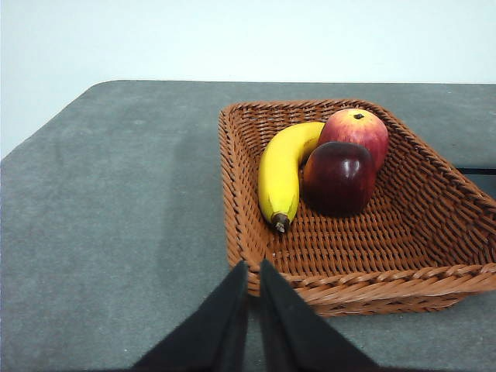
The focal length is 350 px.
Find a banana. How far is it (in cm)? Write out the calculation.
Pixel: (290, 147)
Endpoints: (259, 164), (298, 176)
Span in the image = √((298 − 259)² + (176 − 164)²) = 41 px
Real span ≈ 3.9 cm
Depth = focal length × real span / span in the image = 350 × 3.9 / 41 = 33.3 cm
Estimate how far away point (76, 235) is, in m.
0.313
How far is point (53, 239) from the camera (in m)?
0.308
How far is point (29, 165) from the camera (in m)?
0.417
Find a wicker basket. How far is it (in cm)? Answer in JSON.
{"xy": [417, 252], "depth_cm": 28.7}
